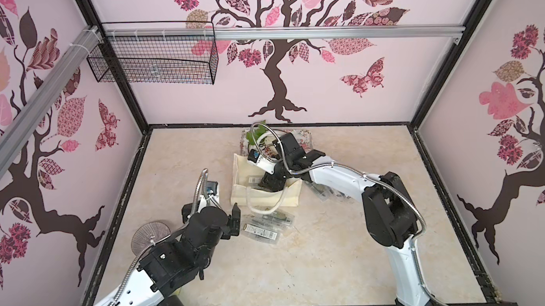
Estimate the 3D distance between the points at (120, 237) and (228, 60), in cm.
70.7
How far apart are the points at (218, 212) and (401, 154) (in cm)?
85.5
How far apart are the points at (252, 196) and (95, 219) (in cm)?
51.4
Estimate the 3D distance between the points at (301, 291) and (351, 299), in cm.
14.1
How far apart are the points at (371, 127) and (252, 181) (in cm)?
59.2
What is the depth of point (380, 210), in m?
0.549
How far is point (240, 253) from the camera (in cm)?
88.5
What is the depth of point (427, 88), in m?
1.151
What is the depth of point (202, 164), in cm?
110.1
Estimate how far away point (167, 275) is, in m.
0.496
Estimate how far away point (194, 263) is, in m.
0.537
